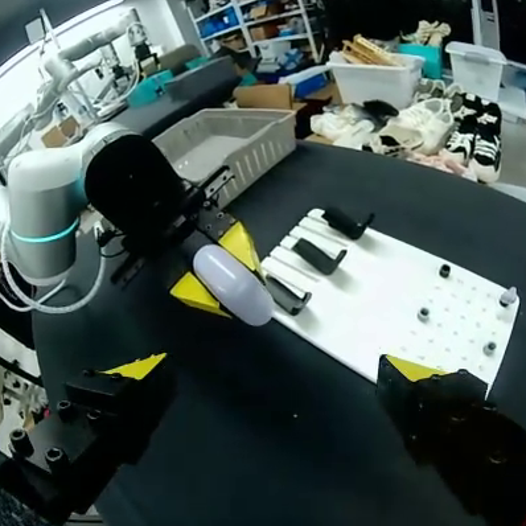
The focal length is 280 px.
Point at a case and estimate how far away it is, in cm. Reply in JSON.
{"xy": [230, 286], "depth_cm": 14.3}
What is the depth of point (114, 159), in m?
0.17
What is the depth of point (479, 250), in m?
0.28
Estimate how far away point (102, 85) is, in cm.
267.7
